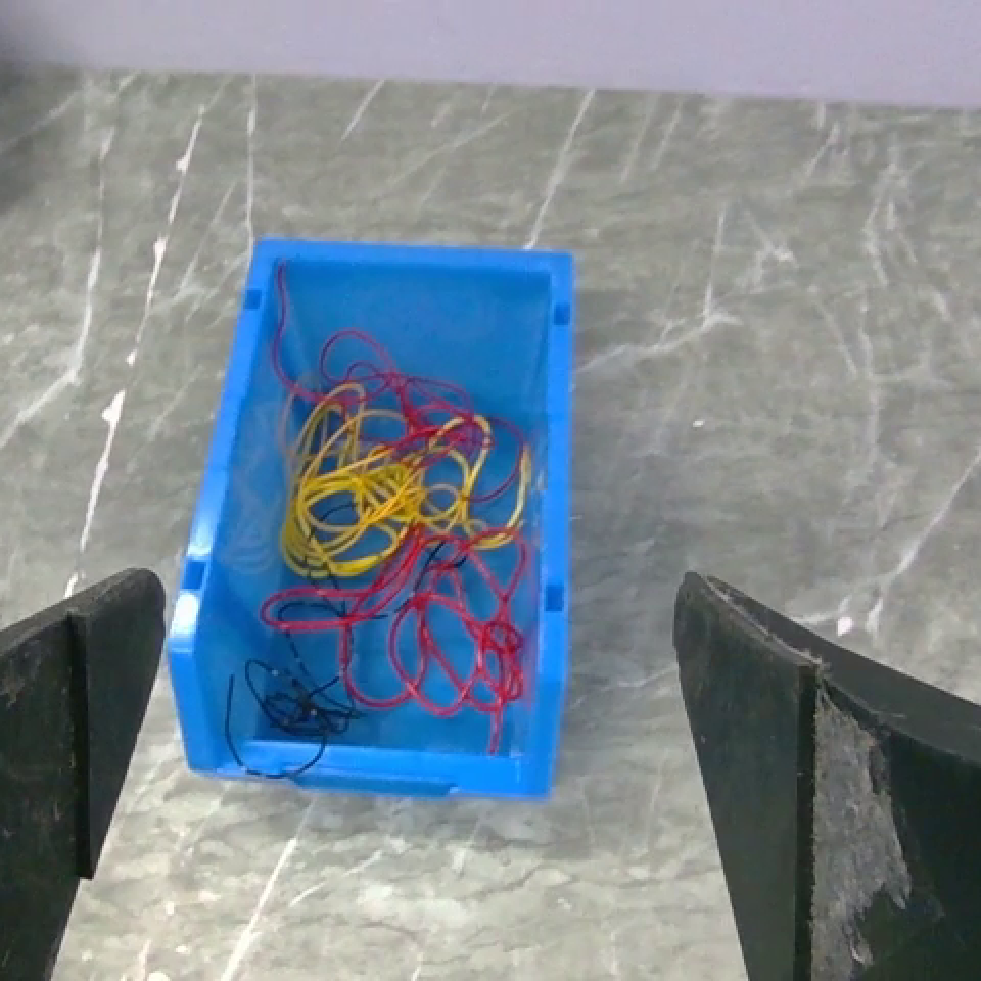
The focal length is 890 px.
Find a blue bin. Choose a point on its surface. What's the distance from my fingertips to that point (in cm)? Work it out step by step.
Where the fingertips would meet: pixel (414, 598), depth ≈ 14.9 cm
Blue bin: pixel (460, 311), depth ≈ 43.7 cm
Ahead = object depth - fingertip depth = 43.7 - 14.9 = 28.8 cm
Right of the fingertips ≈ 1.1 cm
Down from the fingertips ≈ -10.5 cm
Total distance = sqrt(ahead^2 + right^2 + down^2) = sqrt(28.8^2 + 1.1^2 + (-10.5)^2) = 30.7 cm
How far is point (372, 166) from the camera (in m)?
0.595
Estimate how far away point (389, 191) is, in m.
0.585
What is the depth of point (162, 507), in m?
0.485
